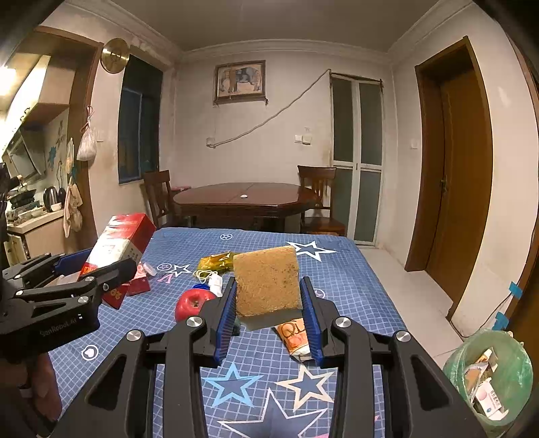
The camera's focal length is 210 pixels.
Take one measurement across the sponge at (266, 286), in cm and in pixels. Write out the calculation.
Actual span ≈ 4.5 cm
Opposite edges: (263, 249), (270, 326)
Span in pixels = √((270 − 263)² + (326 − 249)²) = 77 px
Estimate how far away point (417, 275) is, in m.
1.846
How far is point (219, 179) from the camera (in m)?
2.437
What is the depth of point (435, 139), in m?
1.460
